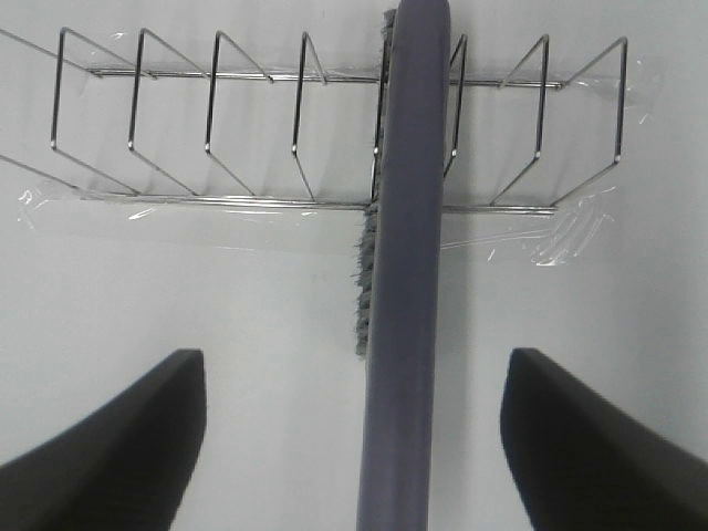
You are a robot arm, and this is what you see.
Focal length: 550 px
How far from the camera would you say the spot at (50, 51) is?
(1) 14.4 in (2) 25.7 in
1
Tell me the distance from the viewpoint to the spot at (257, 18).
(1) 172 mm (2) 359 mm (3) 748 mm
2
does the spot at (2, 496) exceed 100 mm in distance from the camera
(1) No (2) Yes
1
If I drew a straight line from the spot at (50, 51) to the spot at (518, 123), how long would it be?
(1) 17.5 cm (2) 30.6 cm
2
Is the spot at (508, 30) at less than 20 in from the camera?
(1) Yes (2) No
1
